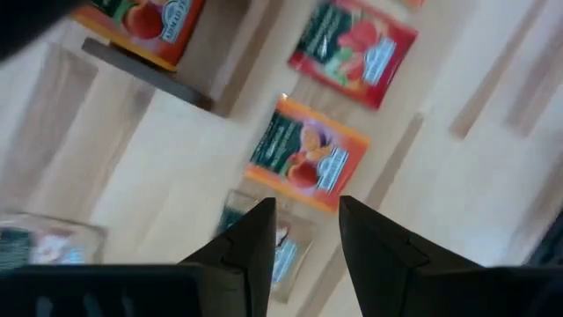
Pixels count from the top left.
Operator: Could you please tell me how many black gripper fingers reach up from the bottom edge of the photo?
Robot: Two fingers
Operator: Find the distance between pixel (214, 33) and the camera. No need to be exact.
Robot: About 20 cm
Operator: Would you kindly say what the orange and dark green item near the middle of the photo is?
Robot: It is a small flat sachet with fruit pictured on it, probably a tea sachet.
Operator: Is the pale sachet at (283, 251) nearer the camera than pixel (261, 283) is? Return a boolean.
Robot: False
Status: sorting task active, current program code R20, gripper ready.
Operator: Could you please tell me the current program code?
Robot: R20
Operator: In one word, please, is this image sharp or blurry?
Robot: Blurry
